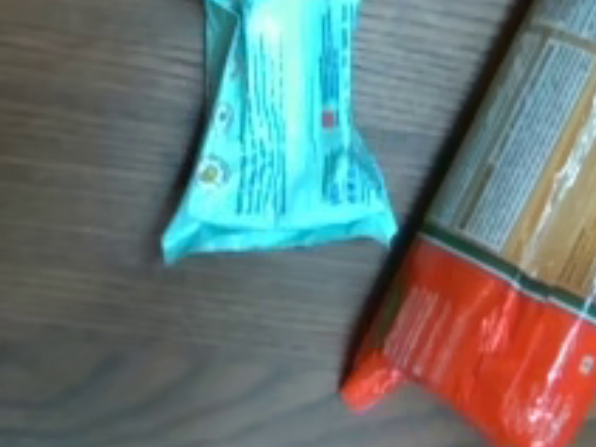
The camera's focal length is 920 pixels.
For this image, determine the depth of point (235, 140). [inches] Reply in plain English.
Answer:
Relative to the camera, point (235, 140) sits at a depth of 11.8 in.
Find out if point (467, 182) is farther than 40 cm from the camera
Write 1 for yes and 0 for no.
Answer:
0
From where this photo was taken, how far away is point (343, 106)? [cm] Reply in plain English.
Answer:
The camera is separated from point (343, 106) by 30.8 cm.
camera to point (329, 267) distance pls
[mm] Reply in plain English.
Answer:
The camera is separated from point (329, 267) by 343 mm.
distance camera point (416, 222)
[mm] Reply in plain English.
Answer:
The camera is separated from point (416, 222) by 346 mm.
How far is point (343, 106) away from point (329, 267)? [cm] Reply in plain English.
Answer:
The 3D distance between point (343, 106) and point (329, 267) comes to 6.5 cm.
